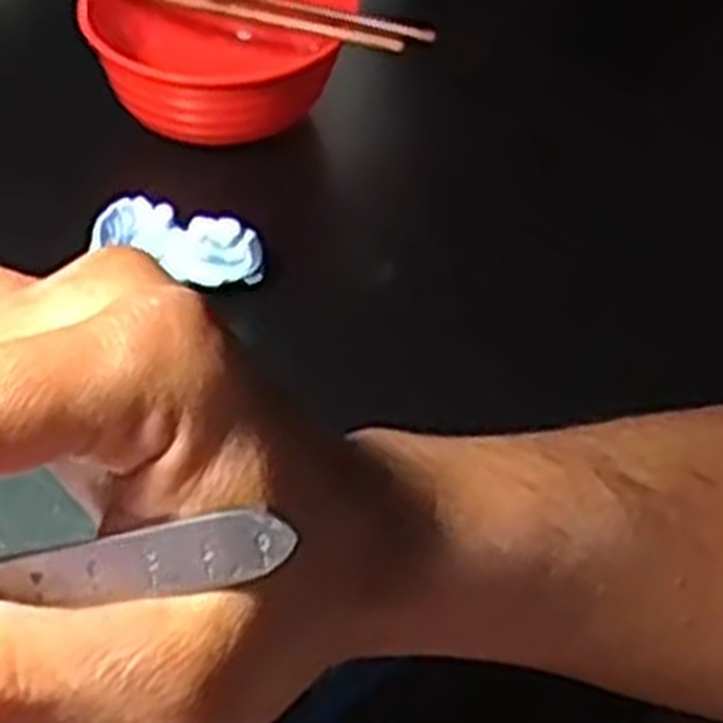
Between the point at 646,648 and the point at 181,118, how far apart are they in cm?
27.6

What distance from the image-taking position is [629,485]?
0.30 metres

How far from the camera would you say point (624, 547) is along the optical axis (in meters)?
0.30

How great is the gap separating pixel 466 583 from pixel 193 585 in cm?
7.0

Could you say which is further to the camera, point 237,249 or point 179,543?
point 237,249

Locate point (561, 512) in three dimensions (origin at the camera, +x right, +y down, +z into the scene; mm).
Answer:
(43, 32, 290)

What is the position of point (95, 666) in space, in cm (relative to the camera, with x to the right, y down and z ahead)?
(-4.5, 5.1, 21.8)

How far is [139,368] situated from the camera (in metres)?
0.22

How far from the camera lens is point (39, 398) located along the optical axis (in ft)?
0.70

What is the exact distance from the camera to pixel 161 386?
222 mm

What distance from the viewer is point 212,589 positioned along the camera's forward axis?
9.14 inches

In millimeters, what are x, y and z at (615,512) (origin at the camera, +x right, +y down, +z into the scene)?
(55, 32, 297)

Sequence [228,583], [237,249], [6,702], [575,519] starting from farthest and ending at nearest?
[237,249] → [575,519] → [228,583] → [6,702]

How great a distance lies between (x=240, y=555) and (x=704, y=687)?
0.454 feet

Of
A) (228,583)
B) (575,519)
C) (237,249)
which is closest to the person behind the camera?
(228,583)

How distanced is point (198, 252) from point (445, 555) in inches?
7.88

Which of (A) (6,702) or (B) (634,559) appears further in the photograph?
(B) (634,559)

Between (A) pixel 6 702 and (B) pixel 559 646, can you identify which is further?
(B) pixel 559 646

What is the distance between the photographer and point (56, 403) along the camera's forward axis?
0.705 ft

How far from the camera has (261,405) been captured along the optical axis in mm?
265

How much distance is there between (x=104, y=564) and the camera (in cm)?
23.0

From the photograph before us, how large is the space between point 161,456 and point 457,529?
0.08 meters
